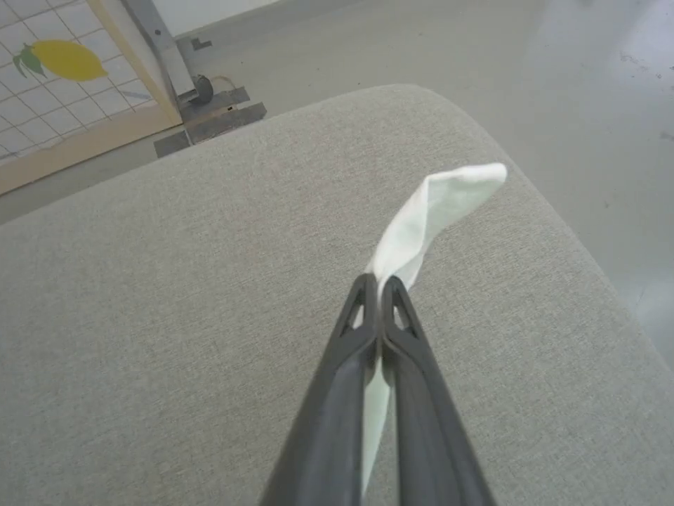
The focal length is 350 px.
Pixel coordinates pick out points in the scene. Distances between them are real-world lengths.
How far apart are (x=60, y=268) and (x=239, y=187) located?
0.449ft

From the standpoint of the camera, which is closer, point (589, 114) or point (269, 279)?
point (269, 279)

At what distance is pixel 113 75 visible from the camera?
2.128ft

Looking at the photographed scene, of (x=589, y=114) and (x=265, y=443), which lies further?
(x=589, y=114)

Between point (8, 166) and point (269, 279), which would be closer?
point (269, 279)

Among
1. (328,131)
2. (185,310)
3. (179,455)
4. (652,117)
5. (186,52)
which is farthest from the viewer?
(186,52)

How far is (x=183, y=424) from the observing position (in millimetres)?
203

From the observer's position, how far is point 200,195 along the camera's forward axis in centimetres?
27.7

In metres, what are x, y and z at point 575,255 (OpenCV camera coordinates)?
(0.183, 0.002, 0.249)

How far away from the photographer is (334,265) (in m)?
0.241

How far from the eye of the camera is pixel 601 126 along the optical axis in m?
0.709

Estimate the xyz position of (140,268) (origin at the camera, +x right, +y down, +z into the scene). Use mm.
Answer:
(-135, 10, 250)

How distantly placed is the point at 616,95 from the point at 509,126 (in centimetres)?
28.4

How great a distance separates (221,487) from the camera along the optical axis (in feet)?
0.621

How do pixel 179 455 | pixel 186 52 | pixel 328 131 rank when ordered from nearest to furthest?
pixel 179 455, pixel 328 131, pixel 186 52

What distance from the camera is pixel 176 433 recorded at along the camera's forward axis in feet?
0.660

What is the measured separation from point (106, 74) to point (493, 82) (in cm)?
80.7

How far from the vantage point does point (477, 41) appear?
843mm

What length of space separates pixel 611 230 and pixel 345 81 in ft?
2.163

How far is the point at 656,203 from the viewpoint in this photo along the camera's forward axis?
0.625 metres

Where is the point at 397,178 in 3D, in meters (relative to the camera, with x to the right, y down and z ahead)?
(0.048, -0.060, 0.273)

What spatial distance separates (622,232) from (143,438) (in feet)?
2.575

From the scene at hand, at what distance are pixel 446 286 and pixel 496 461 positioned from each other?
4.25 inches
